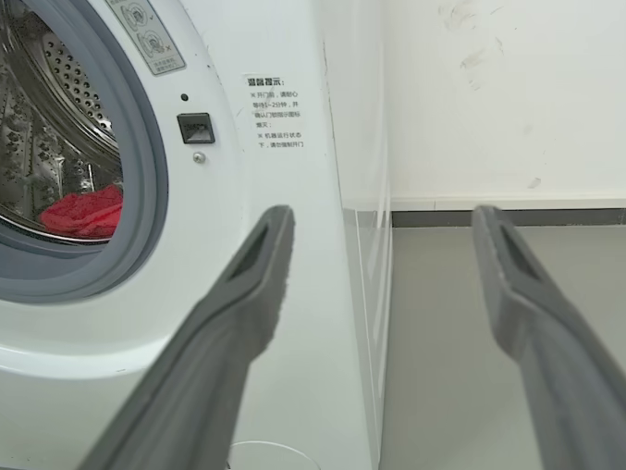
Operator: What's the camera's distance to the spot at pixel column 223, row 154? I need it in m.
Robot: 0.330 metres
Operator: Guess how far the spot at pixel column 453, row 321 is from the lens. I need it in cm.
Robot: 77.2 centimetres
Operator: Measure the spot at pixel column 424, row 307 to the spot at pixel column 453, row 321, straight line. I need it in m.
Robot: 0.060 metres
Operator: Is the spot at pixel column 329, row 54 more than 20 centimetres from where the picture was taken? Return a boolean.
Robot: true
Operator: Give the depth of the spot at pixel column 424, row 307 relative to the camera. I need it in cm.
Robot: 81.4 centimetres
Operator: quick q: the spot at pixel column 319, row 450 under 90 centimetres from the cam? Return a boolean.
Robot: true
